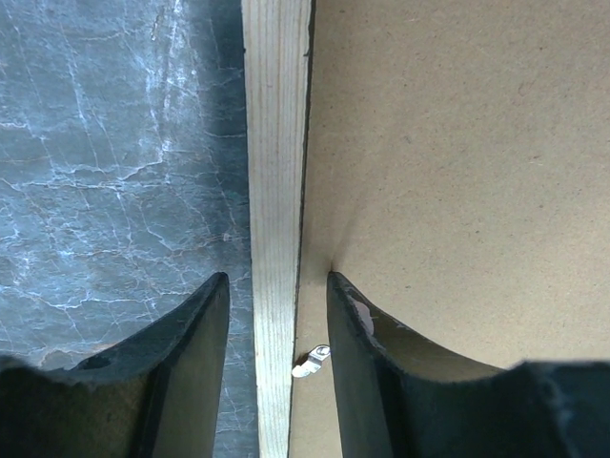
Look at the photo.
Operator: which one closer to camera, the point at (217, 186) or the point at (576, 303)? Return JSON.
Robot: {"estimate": "point at (217, 186)"}
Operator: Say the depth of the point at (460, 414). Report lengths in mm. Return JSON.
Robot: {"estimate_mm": 49}
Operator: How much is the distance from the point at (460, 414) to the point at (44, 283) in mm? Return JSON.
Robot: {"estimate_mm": 166}
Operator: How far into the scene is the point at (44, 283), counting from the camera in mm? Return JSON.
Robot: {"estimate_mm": 160}
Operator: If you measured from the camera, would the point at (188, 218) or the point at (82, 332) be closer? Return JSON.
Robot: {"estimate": "point at (188, 218)"}
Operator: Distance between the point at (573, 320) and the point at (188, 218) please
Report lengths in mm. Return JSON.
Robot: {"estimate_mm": 176}
